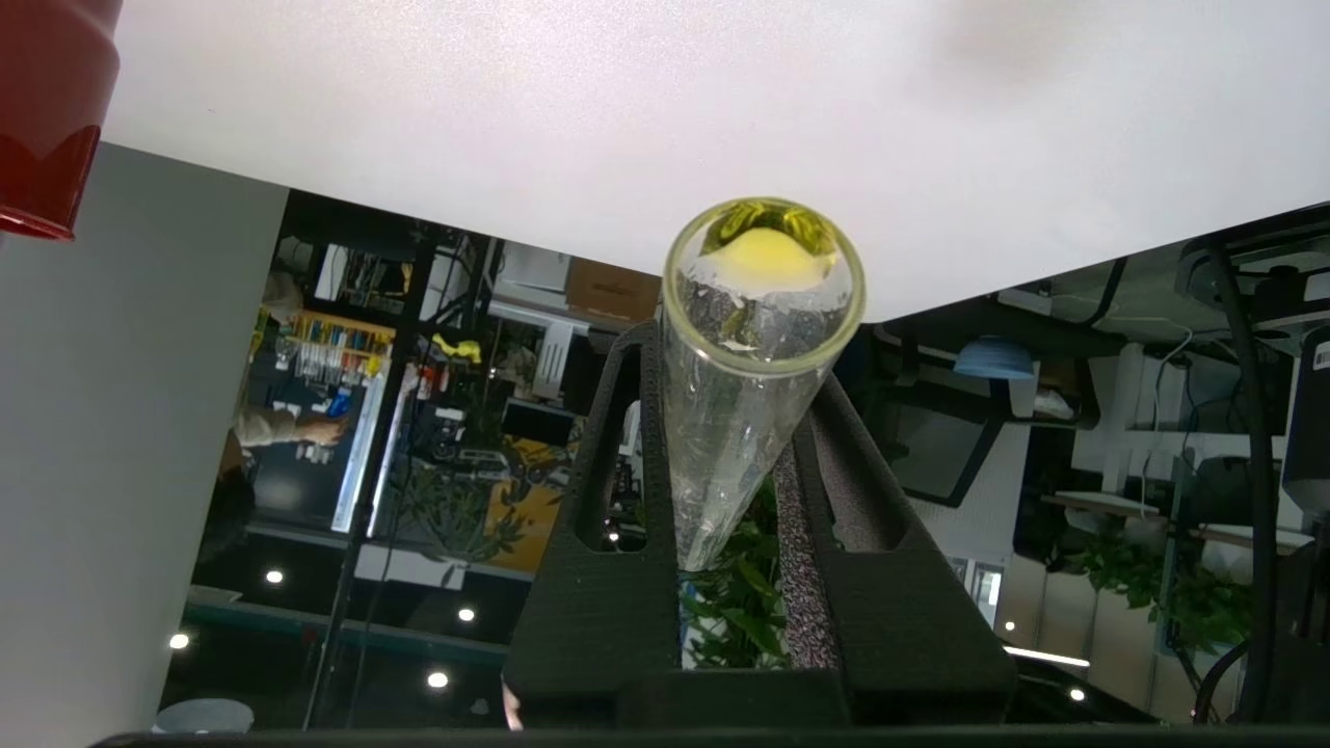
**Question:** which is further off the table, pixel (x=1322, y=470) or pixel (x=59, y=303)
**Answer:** pixel (x=59, y=303)

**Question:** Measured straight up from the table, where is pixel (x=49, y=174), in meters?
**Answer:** 0.073 m

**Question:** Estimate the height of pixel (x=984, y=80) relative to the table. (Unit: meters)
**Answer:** 0.000 m

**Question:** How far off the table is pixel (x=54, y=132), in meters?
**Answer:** 0.061 m

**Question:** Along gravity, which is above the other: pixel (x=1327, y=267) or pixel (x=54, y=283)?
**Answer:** pixel (x=54, y=283)

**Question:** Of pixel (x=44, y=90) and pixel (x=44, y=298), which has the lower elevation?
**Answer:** pixel (x=44, y=90)

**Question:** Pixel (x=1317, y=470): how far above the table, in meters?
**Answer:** 0.075 m

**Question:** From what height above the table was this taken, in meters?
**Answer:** 0.107 m

